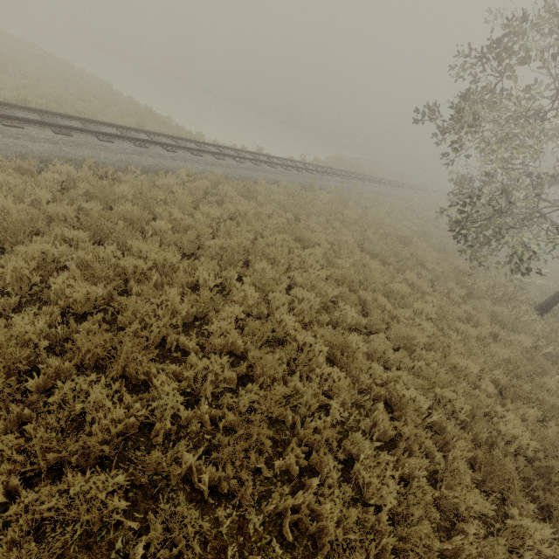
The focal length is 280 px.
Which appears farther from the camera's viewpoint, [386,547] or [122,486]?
[386,547]

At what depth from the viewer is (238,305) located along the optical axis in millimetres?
5742

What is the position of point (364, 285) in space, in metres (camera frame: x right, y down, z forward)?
(2.50, 0.17, 8.21)

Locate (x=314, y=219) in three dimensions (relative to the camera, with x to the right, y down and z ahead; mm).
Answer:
(1409, -2443, 11414)

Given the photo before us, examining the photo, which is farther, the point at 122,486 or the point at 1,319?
the point at 1,319

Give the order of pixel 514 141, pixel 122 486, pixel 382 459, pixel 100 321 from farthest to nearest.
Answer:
pixel 514 141 > pixel 100 321 > pixel 382 459 > pixel 122 486

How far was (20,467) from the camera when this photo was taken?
8.30 feet

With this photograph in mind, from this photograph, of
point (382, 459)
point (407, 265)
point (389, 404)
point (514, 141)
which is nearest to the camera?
point (382, 459)

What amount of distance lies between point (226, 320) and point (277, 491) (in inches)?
104

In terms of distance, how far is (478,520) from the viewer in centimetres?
376

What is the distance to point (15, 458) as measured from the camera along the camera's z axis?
2664mm

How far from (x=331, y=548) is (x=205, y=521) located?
1463 mm

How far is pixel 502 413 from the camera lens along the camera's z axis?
5.41 metres

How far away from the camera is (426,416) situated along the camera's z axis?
17.3ft

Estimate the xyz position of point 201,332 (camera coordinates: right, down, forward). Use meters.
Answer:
(-1.43, 0.97, 5.12)

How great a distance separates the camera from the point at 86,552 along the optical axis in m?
2.54

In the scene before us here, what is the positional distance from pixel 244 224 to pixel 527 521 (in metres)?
8.26

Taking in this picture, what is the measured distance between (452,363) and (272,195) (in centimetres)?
913

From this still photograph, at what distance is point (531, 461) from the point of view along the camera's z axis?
511cm

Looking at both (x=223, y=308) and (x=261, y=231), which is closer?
(x=223, y=308)

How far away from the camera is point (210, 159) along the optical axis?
12859 mm

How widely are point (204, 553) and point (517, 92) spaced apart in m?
12.8
